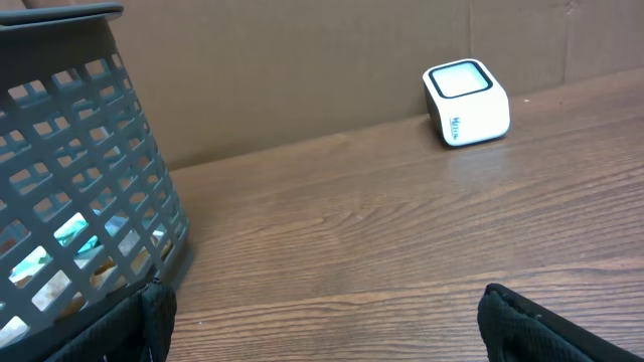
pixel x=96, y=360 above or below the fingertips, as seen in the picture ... Below.
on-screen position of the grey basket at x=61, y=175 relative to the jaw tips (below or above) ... Above.
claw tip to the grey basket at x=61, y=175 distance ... 25.4 cm.
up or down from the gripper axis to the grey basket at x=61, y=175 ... Down.
